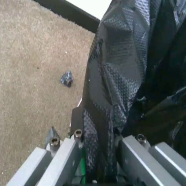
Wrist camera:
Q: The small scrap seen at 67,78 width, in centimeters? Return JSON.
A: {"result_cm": 3.9}
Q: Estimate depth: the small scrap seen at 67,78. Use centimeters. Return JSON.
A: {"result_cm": 44.3}
